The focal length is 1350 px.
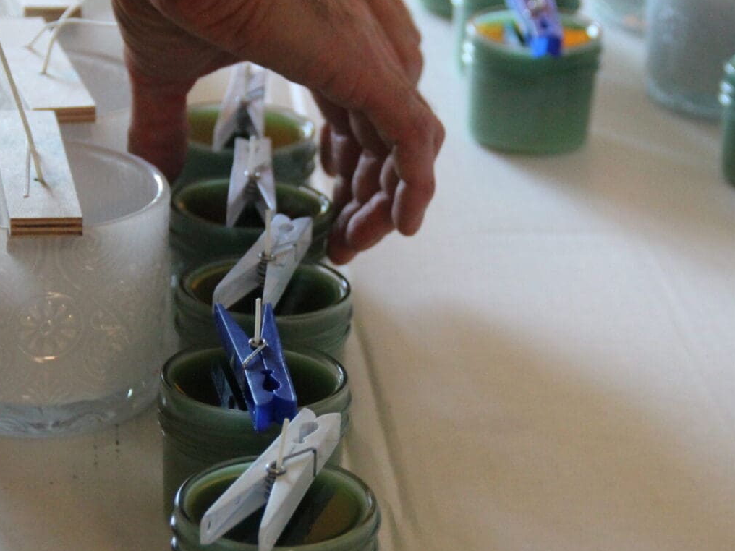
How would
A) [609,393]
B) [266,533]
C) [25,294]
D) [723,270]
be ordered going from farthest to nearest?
1. [723,270]
2. [609,393]
3. [25,294]
4. [266,533]

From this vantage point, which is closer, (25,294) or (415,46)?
(25,294)

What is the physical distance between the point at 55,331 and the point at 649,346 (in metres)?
0.35

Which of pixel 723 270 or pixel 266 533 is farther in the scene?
pixel 723 270

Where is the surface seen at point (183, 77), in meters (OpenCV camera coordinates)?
(-0.10, -0.11, 0.75)

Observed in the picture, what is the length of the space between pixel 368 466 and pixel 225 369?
97 millimetres

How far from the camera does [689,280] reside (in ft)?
2.81

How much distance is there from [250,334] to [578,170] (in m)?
0.45

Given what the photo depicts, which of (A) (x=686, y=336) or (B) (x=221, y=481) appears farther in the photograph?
(A) (x=686, y=336)

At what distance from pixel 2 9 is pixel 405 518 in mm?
481

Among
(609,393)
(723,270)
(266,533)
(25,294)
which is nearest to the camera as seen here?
(266,533)

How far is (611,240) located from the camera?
91 cm

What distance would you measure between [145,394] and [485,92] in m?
0.43

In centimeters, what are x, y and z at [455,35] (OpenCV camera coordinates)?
(8, -21, 120)

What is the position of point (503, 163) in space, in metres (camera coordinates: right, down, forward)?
(0.10, -0.08, 1.02)

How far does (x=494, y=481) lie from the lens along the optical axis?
654mm

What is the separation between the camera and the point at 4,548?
59 centimetres

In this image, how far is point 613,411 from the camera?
716 mm

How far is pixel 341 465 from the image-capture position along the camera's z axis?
0.65 m

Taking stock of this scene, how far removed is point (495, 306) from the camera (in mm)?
822

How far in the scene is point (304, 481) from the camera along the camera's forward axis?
51 cm

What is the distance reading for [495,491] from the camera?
647mm

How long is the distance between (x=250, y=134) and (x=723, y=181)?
15.3 inches
